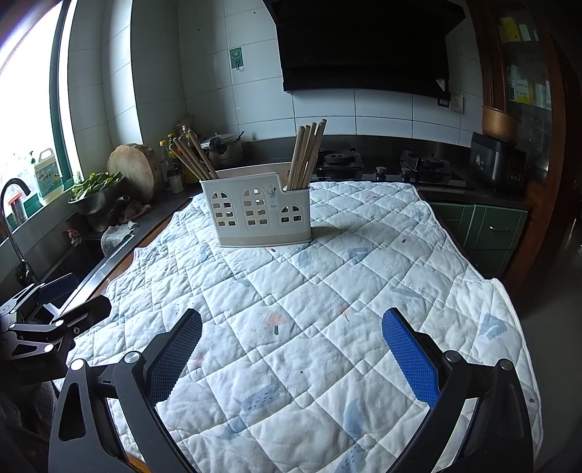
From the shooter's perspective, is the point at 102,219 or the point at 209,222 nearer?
the point at 209,222

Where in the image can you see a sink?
(72,261)

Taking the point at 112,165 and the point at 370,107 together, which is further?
the point at 370,107

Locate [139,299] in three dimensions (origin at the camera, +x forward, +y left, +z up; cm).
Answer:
(33.0, 27.0, -9.2)

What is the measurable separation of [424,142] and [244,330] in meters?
1.270

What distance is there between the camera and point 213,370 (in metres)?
0.224

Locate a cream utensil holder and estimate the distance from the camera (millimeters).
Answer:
(256, 215), 394 millimeters

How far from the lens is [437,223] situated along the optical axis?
438mm

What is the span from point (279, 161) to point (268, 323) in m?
1.011

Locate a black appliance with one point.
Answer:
[497,164]

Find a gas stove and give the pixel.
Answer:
(382, 164)

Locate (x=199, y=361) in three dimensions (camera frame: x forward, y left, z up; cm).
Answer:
(23.3, 11.1, -13.9)

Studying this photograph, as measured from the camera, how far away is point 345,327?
0.857 ft

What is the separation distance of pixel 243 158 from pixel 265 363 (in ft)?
3.623

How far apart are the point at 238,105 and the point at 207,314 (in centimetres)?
117.8

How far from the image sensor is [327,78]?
2.804ft

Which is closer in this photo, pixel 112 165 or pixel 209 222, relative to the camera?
pixel 209 222

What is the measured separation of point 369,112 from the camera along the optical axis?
97.6 centimetres

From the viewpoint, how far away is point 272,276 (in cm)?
35.2

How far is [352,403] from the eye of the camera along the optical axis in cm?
17.8

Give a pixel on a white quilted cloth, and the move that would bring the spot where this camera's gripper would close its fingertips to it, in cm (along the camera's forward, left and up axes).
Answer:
[309,309], offset (16.2, -2.5, -4.6)

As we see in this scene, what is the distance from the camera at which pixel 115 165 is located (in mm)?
730
